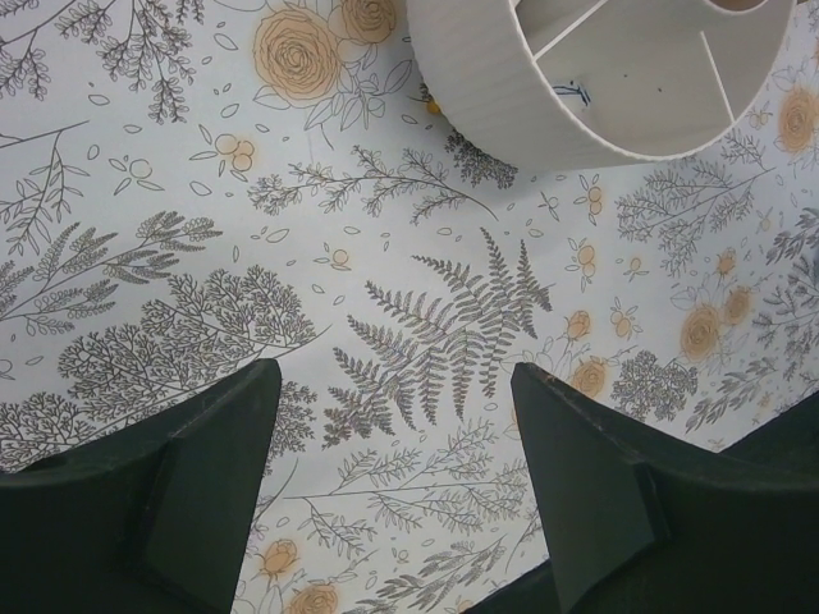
I need to line up with the white organiser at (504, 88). How far sideways, in centimeters? Tell me briefly. Probably 3.9 centimetres to the right.
left or right to line up w/ the floral table cover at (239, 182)? Tell me briefly. Should be left.
